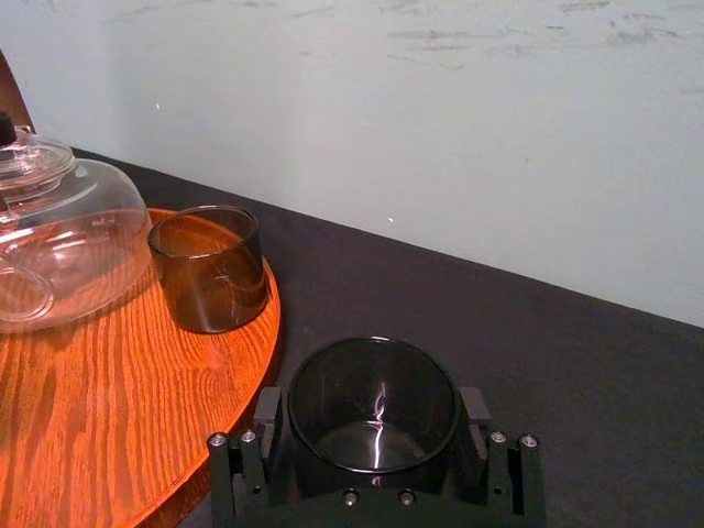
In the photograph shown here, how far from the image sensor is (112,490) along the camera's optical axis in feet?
0.625

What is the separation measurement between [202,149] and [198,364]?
0.295 metres

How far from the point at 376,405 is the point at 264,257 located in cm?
16.5

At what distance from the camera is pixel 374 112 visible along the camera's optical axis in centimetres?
34.6

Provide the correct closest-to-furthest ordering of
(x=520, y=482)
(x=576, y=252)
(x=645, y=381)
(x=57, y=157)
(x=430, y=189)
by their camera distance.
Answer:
(x=520, y=482)
(x=645, y=381)
(x=57, y=157)
(x=576, y=252)
(x=430, y=189)

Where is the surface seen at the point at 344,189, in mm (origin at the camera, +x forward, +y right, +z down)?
(395, -9, -74)

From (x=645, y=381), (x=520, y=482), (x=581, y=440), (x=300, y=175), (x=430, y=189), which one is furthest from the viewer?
(x=300, y=175)

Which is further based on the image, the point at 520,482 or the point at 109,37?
the point at 109,37

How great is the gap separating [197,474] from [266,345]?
0.091m

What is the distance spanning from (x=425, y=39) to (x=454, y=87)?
39 millimetres

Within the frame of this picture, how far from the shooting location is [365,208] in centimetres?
39.3

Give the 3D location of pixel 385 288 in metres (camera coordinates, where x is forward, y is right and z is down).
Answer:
(0.322, 0.023, 0.013)

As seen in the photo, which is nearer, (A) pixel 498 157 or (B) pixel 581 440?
(B) pixel 581 440

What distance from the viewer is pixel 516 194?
0.317 meters

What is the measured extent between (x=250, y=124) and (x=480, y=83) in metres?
0.225

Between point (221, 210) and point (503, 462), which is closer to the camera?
point (503, 462)

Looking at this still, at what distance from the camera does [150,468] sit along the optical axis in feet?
0.654

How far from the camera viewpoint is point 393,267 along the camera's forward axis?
0.346 m

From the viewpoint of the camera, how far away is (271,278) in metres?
0.306

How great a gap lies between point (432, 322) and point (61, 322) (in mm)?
239

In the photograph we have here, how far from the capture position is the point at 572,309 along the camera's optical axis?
0.990 ft

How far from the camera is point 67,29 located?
49.6 cm

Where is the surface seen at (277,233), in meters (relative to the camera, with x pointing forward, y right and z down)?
(0.395, -0.070, -0.034)
